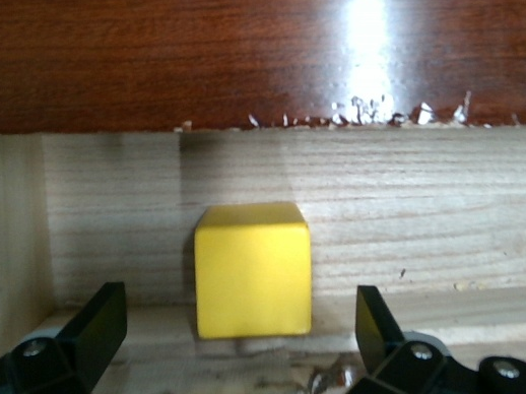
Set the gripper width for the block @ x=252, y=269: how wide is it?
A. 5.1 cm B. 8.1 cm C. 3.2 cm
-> A.
